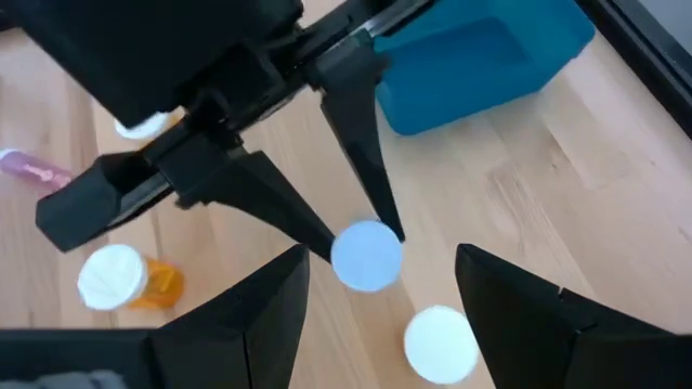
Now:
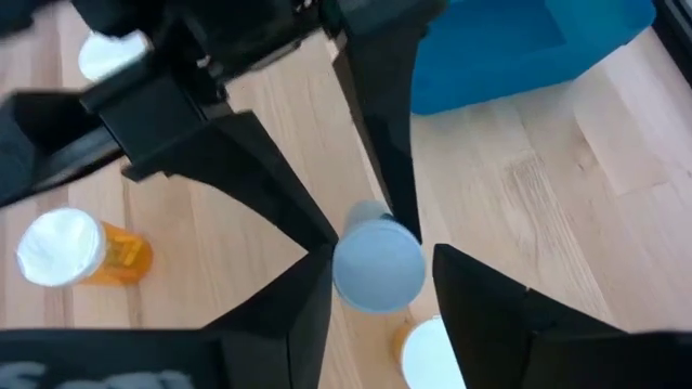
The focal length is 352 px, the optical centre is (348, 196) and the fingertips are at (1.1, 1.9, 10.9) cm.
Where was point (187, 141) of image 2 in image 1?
[218, 176]
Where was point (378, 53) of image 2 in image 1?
[348, 102]
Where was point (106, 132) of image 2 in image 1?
[161, 176]
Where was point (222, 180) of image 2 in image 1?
[244, 203]
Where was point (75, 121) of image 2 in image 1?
[139, 171]
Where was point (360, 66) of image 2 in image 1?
[335, 111]
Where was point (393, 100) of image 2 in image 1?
[364, 131]
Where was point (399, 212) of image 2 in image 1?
[380, 213]
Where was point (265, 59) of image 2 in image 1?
[267, 111]
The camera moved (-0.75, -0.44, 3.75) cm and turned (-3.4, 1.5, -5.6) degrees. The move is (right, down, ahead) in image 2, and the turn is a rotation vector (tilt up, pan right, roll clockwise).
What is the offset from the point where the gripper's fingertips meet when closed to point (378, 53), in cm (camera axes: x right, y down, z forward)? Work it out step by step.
Match in image 1: (348, 102)
Lens distortion: small
Without the rotation = (348, 102) rotated by (3.4, -1.5, 5.6) degrees = (349, 79)
Shift in x = 349 − 378 = -29 px
Pixels from centre = 349 − 348 = 1 px
Depth = (focal length × move right − pixels from centre × move ahead) ÷ shift = (352 × (-0.75) − 1 × 3.75) ÷ (-29) = (-264 − 3.75) ÷ (-29) = -267.75 ÷ (-29) = 9.2 cm
Right of the camera = (x − centre x) × depth ÷ focal length = (378 − 348) × 9.2 ÷ 352 = 0.8 cm
Down from the camera = (y − centre y) × depth ÷ focal length = (53 − 196) × 9.2 ÷ 352 = -3.7 cm
Offset = (right, down, depth) − fingertips = (0.8, -3.7, 9.2) − (1.1, 1.9, 10.9) = (-0.3, -5.6, -1.7) cm
Between the fingers? no
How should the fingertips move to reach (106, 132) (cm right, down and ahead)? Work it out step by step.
Match in image 1: (161, 176)
Lens distortion: small
Without the rotation = (161, 176) rotated by (3.4, -1.5, 5.6) degrees = (152, 135)
Shift in x = 152 − 106 = 46 px
Pixels from centre = 152 − 348 = -196 px
Depth = (focal length × move right − pixels from centre × move ahead) ÷ shift = (352 × (-0.75) − (-196) × 3.75) ÷ 46 = (-264 − (-735)) ÷ 46 = 471 ÷ 46 = 10.2 cm
Right of the camera = (x − centre x) × depth ÷ focal length = (106 − 348) × 10.2 ÷ 352 = -7.0 cm
Down from the camera = (y − centre y) × depth ÷ focal length = (132 − 196) × 10.2 ÷ 352 = -1.9 cm
Offset = (right, down, depth) − fingertips = (-7.0, -1.9, 10.2) − (1.1, 1.9, 10.9) = (-8.1, -3.8, -0.7) cm
Between the fingers? no
